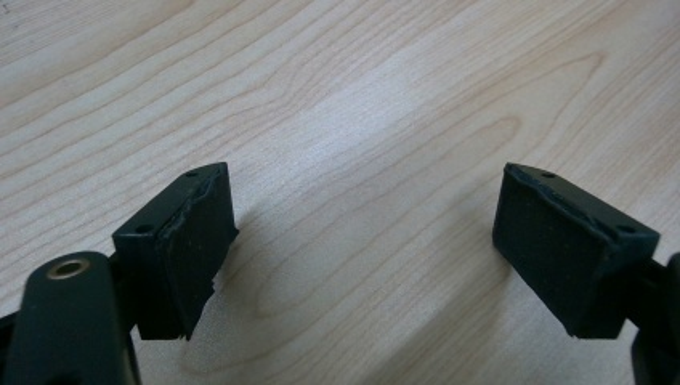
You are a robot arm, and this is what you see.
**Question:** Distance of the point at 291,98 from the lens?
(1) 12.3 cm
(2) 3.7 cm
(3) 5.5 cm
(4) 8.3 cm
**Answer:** (1) 12.3 cm

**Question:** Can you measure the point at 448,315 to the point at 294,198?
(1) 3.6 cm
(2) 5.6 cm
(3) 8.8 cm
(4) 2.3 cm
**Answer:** (2) 5.6 cm

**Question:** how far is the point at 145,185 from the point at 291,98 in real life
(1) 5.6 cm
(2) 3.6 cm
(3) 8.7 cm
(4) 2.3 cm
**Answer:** (1) 5.6 cm

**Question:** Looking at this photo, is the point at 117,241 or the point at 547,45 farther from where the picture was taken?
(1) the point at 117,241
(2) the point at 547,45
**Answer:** (2) the point at 547,45

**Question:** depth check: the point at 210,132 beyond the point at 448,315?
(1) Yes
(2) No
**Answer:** (1) Yes

